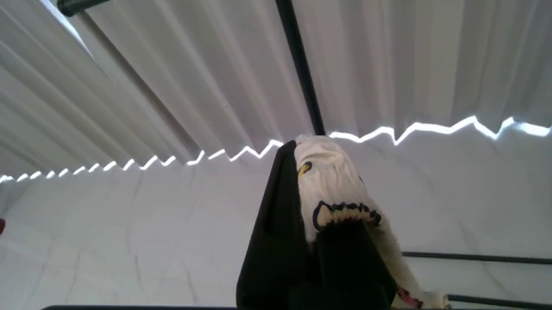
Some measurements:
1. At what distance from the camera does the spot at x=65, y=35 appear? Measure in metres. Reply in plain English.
The spot at x=65, y=35 appears at a camera distance of 1.22 m.
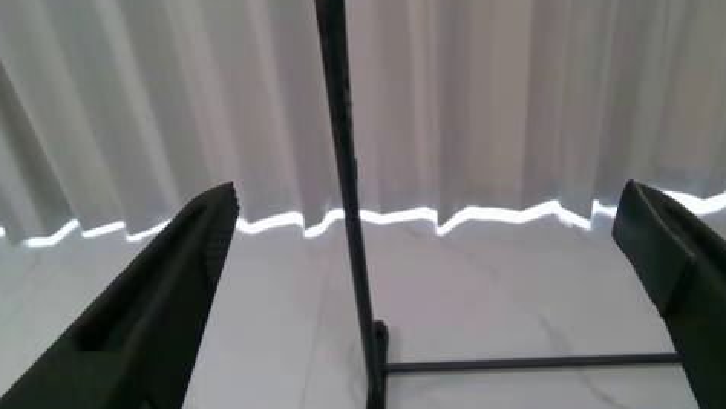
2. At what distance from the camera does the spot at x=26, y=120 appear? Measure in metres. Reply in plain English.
The spot at x=26, y=120 appears at a camera distance of 1.42 m.
